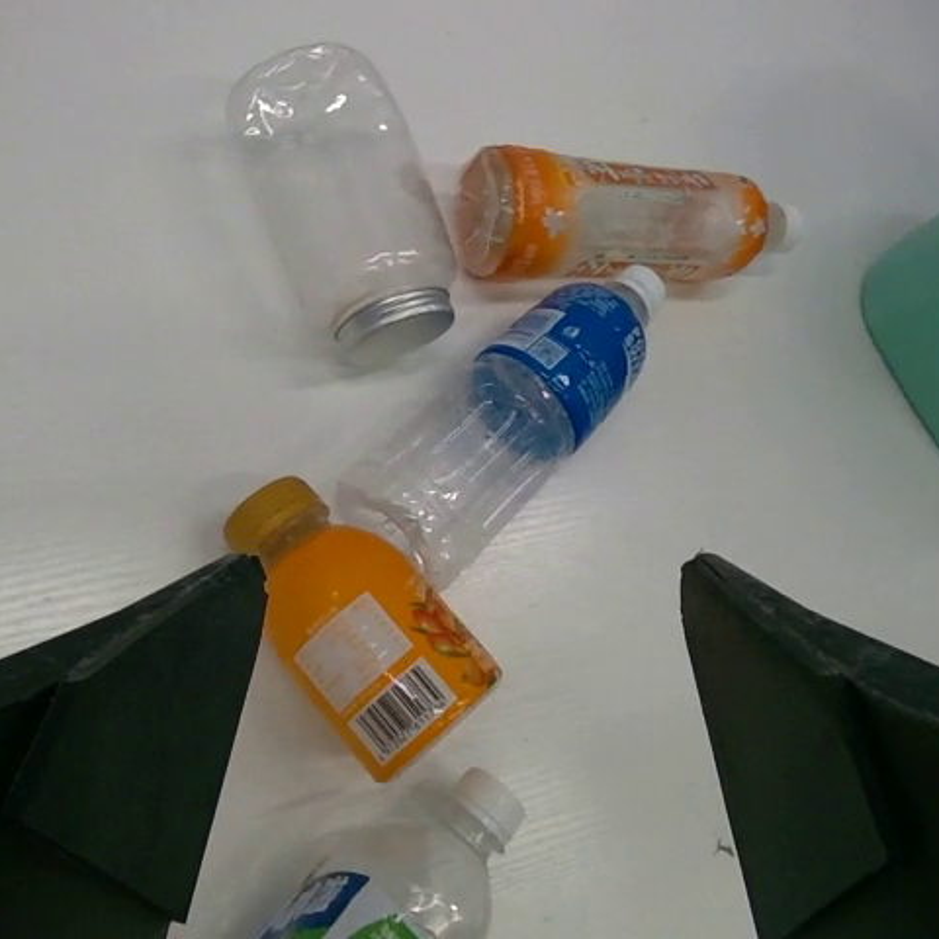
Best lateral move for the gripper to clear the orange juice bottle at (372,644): right.
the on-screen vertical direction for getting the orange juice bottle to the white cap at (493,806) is down
